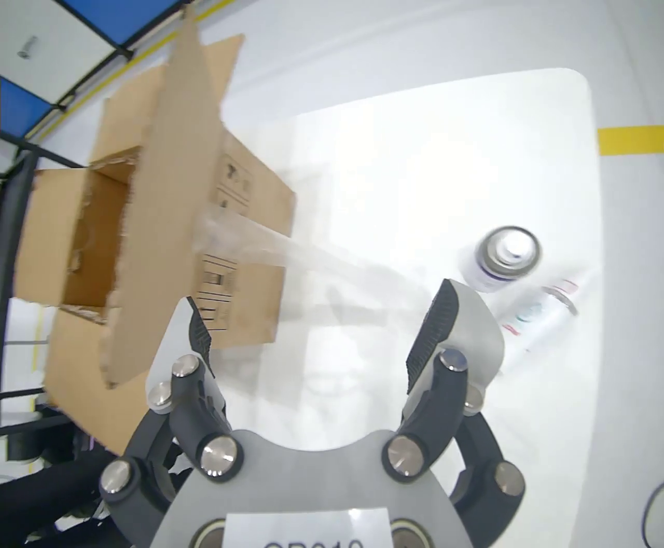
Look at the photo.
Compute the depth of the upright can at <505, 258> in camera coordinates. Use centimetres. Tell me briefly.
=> Depth: 18.9cm.
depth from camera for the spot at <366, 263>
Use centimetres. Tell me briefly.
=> 34.0cm or so.
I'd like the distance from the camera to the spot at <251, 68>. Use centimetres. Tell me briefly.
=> About 145.3cm.
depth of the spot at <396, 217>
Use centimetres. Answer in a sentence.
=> I'd say 33.5cm.
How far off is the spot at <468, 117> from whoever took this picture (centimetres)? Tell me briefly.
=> Roughly 31.9cm.
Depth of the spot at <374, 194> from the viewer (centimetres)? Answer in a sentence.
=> The depth is 35.3cm.
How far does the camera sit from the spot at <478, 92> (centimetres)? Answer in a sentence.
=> Its depth is about 31.9cm.
